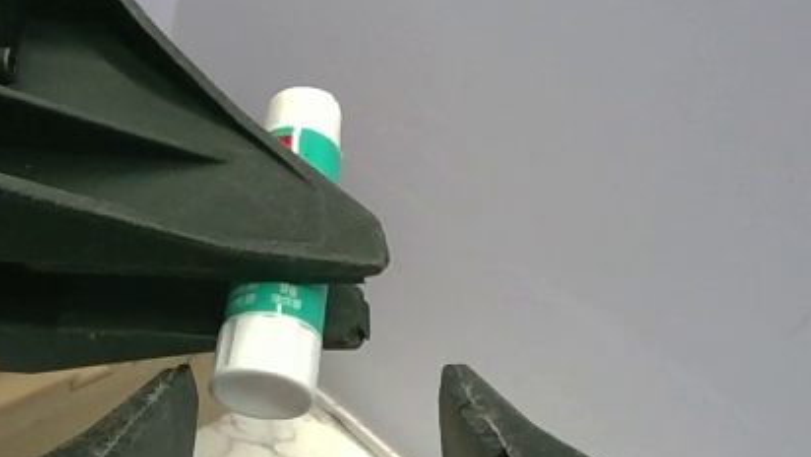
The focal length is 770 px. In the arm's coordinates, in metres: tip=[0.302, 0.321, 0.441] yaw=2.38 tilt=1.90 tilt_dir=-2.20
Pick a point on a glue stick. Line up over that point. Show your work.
Glue stick: at (272, 327)
Where the gripper would land: (316, 384)
Error right in the picture: about -0.012 m
Error up in the picture: about -0.003 m
Picture right, in the arm's axes = (cos(yaw), sin(yaw)) = (cos(2.38), sin(2.38)) = (-0.724, 0.690)
Picture up, in the arm's axes = (-sin(yaw), cos(yaw)) = (-0.690, -0.724)
Move = error right * picture right + error up * picture up = -0.012 * (-0.724, 0.690) + (-0.003) * (-0.690, -0.724) = (0.011, -0.006) m
New position = tip + move = (0.302, 0.321) + (0.011, -0.006) = (0.313, 0.315) m
Distance to move = sqrt(0.011^2 + (-0.006)^2) = 0.013 m
Lined up already (within 0.02 m)? 0.013 < 0.02, so yes
